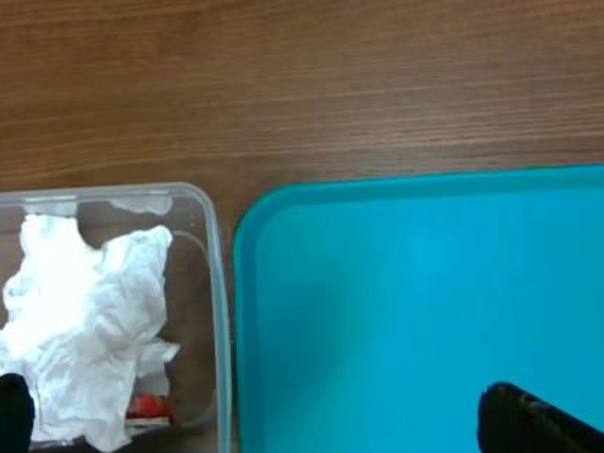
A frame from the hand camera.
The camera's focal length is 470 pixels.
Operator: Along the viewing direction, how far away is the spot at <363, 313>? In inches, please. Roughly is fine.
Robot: 14 in
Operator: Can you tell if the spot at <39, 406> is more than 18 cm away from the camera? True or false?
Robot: true
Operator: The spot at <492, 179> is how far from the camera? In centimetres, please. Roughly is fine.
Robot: 35 cm
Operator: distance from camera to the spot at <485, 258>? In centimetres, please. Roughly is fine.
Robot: 35 cm
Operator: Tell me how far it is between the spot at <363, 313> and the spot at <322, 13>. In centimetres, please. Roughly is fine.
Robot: 23 cm
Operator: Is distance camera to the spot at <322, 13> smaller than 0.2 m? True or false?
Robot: false
